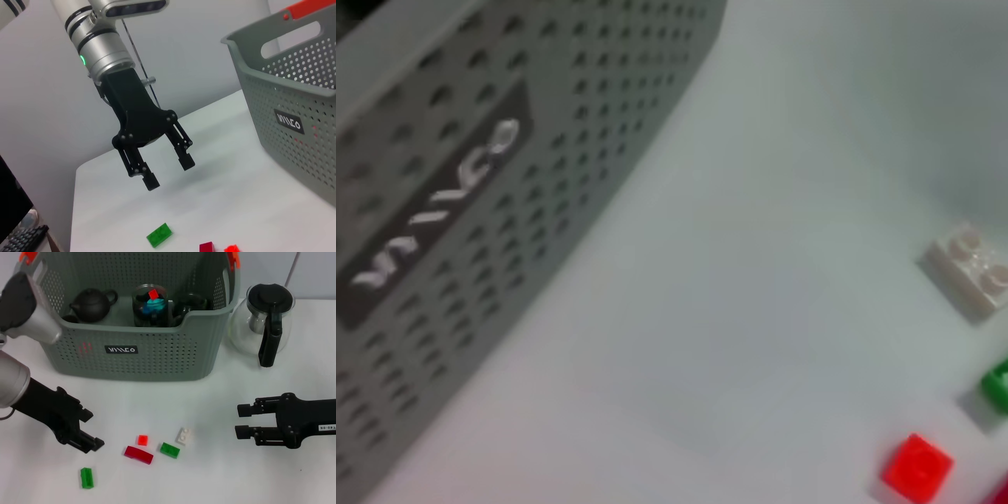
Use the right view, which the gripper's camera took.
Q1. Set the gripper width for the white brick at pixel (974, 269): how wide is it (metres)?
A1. About 0.017 m

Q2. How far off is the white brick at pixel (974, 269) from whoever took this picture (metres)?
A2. About 0.318 m

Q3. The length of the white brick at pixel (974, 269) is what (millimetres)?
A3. About 30 mm

